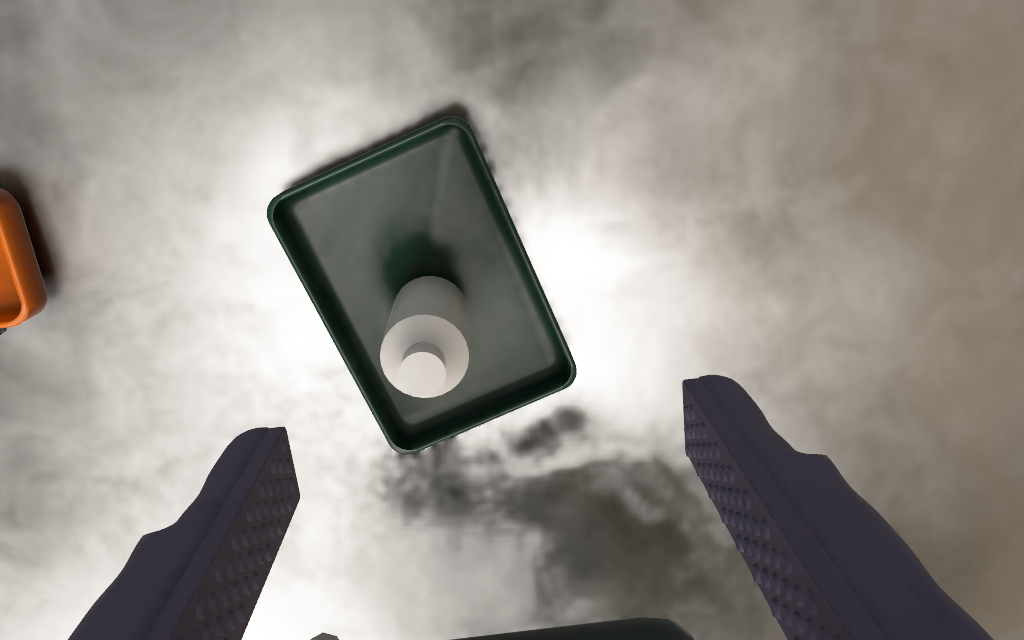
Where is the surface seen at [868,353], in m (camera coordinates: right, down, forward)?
(0.185, 0.017, 0.417)

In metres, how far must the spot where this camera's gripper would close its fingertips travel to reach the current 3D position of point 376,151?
0.217

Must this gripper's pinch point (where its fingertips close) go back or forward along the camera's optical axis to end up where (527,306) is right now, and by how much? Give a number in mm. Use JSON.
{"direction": "forward", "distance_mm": 229}

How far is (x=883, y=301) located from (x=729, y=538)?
152mm

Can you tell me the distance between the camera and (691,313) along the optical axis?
40.5cm

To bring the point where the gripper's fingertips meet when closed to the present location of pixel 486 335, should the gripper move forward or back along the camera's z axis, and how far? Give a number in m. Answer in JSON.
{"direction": "forward", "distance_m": 0.232}

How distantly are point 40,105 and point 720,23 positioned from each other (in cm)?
30.7

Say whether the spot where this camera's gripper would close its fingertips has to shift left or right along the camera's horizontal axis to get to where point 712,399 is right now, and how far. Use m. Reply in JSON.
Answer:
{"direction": "right", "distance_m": 0.043}

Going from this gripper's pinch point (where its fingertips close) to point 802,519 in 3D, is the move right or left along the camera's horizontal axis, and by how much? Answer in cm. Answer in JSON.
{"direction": "right", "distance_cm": 4.5}

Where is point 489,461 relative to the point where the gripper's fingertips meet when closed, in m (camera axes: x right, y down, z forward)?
(-0.007, 0.050, 0.256)

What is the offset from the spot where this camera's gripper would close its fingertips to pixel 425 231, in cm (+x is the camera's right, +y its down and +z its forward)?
(-3.6, -6.7, 21.4)

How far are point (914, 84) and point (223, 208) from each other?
0.329 meters

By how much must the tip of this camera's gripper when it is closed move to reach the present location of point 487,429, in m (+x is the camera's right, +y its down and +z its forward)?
(-0.008, 0.032, 0.250)

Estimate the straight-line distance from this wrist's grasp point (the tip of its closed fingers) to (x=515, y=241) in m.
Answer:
0.211

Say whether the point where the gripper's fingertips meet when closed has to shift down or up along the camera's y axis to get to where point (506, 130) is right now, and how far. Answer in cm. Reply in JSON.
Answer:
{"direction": "up", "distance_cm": 11.3}

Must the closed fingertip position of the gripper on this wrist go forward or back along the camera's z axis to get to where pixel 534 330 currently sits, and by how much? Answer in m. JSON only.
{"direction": "forward", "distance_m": 0.232}

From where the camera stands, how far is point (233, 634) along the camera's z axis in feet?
0.404

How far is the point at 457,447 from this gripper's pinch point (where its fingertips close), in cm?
25.7

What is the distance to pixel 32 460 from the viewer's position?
16.03 inches

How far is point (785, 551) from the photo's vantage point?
109mm
